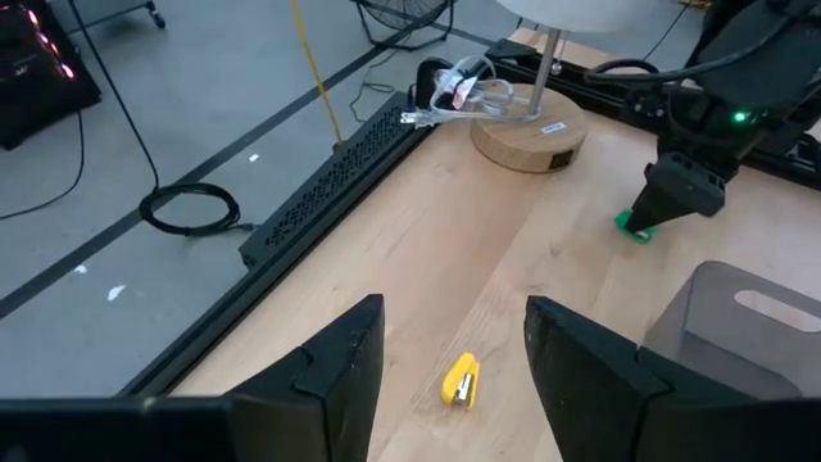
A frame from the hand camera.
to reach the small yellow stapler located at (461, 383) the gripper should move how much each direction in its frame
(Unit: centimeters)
right: 2.5 / down: 15.7 / forward: 16.1

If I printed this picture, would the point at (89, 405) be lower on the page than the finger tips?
yes

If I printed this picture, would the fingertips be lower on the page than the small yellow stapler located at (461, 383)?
no

